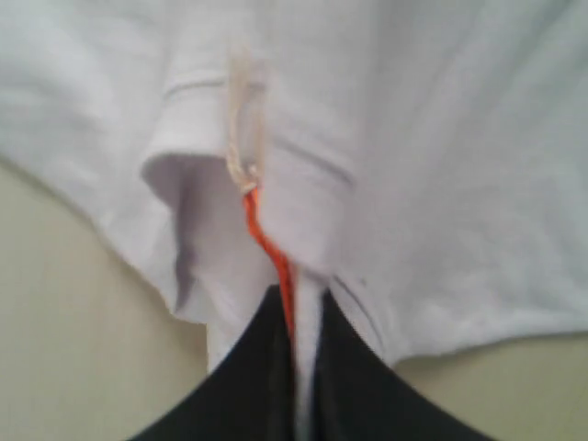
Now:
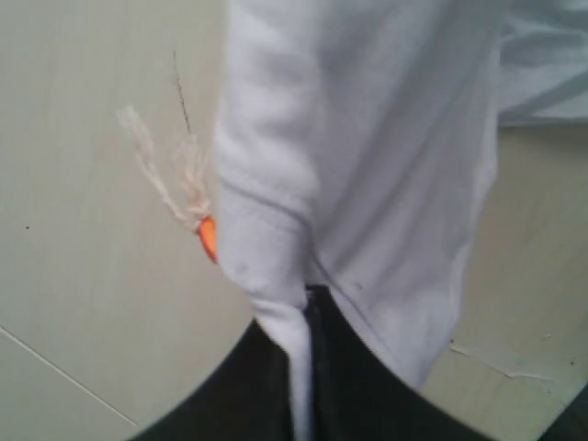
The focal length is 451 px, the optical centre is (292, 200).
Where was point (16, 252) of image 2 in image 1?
out of view
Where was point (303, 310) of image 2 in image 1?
on the gripper
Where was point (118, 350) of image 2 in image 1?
out of view
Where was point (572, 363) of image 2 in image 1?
out of view
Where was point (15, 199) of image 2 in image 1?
out of view
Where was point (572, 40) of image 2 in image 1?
out of view
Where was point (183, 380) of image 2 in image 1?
out of view
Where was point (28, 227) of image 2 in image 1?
out of view
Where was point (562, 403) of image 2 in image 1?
out of view
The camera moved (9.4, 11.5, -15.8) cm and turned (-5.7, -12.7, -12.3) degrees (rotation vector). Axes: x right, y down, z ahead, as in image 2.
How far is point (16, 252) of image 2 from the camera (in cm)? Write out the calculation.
Same point in image 1: out of view, so can't triangulate
Depth by eye ~ 50.7 cm
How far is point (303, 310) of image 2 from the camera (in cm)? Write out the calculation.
Same point in image 1: it moves with the camera, so can't triangulate
Depth by eye ~ 10.1 cm
